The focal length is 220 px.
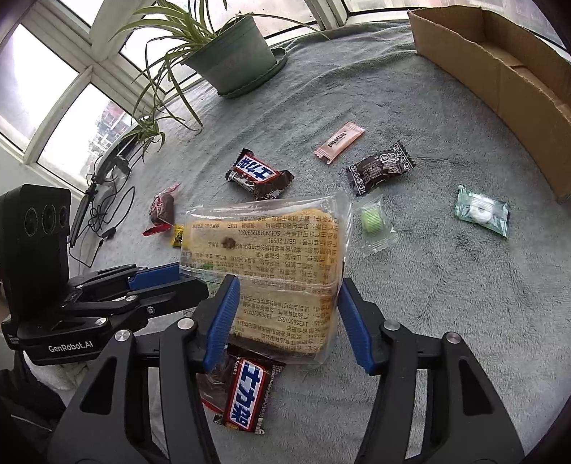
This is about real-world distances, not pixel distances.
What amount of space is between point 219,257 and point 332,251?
0.232 ft

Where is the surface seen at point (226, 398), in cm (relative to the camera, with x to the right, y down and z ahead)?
(-4.1, 11.7, 12.0)

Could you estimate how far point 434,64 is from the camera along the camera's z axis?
0.519 feet

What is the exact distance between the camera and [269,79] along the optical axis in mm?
296

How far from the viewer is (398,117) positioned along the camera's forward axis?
0.528ft

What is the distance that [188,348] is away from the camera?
2.61 inches

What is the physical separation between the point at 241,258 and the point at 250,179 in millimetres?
87

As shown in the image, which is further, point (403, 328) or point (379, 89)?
point (379, 89)

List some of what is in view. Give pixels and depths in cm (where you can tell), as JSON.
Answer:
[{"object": "grey bench", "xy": [447, 292], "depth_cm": 10.3}, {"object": "box", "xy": [501, 72]}]

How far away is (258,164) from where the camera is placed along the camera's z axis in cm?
19.4

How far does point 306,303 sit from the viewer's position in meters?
0.11

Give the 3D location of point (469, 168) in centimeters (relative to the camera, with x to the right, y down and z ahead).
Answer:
(13.5, -4.5, 11.7)

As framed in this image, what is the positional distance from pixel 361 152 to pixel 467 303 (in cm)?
13.8

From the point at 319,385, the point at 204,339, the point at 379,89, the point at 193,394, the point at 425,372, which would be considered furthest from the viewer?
the point at 379,89

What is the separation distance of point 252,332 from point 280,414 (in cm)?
7.3

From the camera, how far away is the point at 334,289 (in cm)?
10.6

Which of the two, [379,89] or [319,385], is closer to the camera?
[319,385]

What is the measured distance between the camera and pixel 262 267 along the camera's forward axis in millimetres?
118
